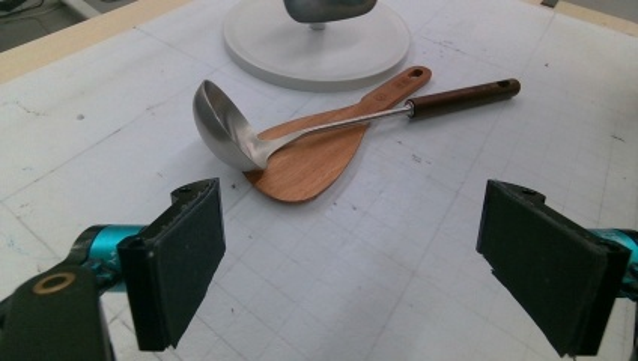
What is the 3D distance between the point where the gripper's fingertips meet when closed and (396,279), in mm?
112

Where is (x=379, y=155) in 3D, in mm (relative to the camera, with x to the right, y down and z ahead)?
(49, -20, 266)

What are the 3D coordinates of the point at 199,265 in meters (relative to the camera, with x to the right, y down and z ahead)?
(-0.031, 0.022, 0.083)

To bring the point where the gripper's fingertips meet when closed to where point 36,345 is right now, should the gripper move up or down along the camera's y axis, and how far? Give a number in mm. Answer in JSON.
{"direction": "down", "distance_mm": 17}

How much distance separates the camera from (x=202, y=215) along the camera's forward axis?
8.5 cm

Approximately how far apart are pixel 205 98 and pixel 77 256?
0.135 m

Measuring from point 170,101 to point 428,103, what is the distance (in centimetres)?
22.8

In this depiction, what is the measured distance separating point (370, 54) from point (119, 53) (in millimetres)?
259

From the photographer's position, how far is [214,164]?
250mm

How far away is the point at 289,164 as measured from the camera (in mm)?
246

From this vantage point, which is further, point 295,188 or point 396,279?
point 295,188

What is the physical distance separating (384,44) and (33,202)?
13.32 inches

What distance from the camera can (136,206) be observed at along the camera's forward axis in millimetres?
224

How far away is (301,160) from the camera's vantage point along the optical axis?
25.0 centimetres

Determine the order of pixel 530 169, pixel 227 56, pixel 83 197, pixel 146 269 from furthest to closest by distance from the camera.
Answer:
pixel 227 56 > pixel 530 169 > pixel 83 197 > pixel 146 269

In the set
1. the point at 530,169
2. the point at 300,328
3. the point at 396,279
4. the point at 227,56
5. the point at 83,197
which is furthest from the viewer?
the point at 227,56

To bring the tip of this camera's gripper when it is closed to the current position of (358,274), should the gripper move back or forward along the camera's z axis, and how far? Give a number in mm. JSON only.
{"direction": "forward", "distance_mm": 91}

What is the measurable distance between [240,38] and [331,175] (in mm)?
198

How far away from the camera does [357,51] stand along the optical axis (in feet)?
1.115

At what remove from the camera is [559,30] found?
423 millimetres

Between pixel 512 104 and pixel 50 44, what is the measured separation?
0.479 metres

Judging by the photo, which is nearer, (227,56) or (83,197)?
(83,197)

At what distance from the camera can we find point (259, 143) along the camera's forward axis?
252 millimetres

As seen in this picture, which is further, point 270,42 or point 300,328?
point 270,42

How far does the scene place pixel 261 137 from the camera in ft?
0.856

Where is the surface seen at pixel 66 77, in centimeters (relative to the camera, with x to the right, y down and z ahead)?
(-23.7, -9.7, 30.4)

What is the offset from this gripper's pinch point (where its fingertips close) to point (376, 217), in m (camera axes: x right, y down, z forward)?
(0.031, 0.019, 0.117)
